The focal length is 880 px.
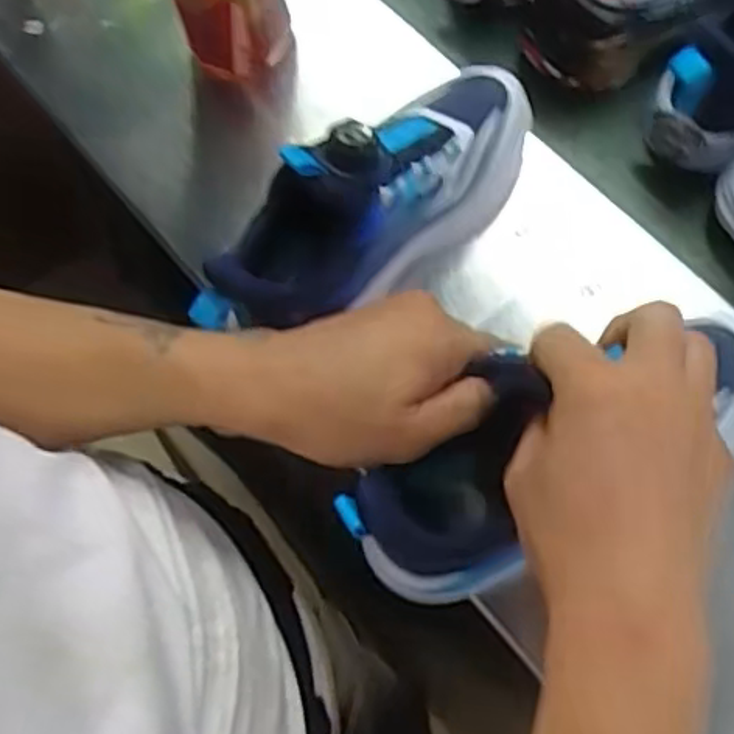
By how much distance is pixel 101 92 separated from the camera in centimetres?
64.1

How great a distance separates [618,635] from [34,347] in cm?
28.7

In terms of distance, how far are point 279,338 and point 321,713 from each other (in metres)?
0.193

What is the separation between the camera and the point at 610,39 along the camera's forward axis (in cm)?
58.5

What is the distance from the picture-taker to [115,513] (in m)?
0.403

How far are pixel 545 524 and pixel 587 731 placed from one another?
2.78 inches

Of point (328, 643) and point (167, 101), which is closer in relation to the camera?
point (328, 643)

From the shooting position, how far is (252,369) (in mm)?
413

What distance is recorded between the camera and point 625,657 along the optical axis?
0.305 metres

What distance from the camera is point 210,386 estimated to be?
0.409 m

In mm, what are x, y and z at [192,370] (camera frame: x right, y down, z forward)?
(-79, 1, 411)

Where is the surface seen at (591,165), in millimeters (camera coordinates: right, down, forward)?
(153, -138, 585)

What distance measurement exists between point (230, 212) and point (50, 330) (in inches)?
7.64

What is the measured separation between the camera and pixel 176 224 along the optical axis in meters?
0.598

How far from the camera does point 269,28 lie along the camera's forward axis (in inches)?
23.57

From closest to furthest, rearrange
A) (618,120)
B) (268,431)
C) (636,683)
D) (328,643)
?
(636,683) < (268,431) < (328,643) < (618,120)

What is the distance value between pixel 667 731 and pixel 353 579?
0.340 metres

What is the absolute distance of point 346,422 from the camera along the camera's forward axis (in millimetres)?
397

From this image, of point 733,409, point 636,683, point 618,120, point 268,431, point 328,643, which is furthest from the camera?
point 618,120

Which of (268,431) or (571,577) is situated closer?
(571,577)

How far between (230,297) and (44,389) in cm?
9.9

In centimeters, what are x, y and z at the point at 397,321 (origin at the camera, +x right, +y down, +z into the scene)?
(1.5, -2.2, 42.4)
